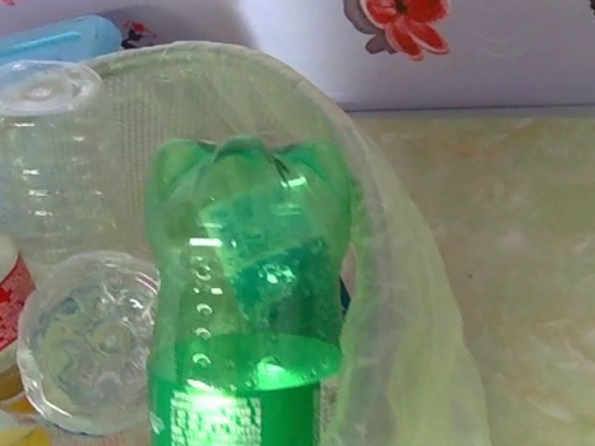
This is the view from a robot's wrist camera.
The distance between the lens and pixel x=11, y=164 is 26.5 cm.
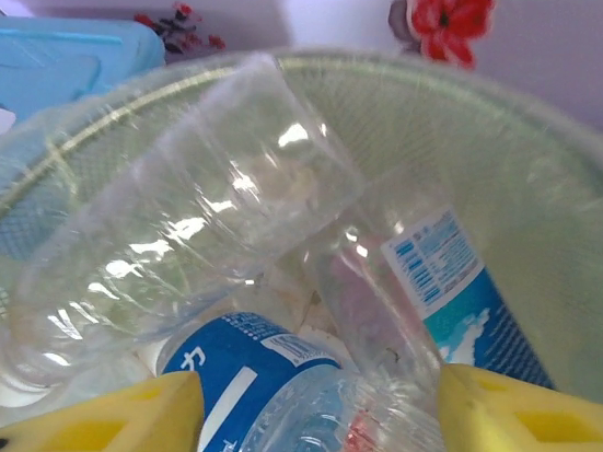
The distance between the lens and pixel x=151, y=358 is 20.0 cm.
